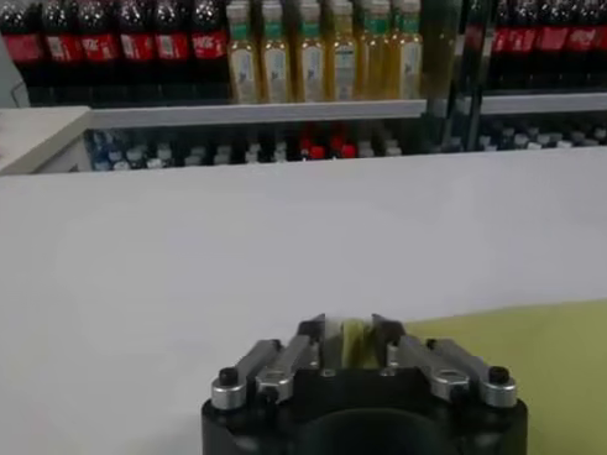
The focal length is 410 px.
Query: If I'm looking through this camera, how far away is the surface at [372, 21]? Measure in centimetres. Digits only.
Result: 86
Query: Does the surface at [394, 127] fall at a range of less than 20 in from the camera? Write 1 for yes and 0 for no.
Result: 0
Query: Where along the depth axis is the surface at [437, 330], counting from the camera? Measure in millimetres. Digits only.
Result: 230
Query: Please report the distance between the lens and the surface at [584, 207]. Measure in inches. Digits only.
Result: 14
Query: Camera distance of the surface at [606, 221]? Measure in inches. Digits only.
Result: 13
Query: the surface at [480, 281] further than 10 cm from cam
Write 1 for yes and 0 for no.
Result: 1
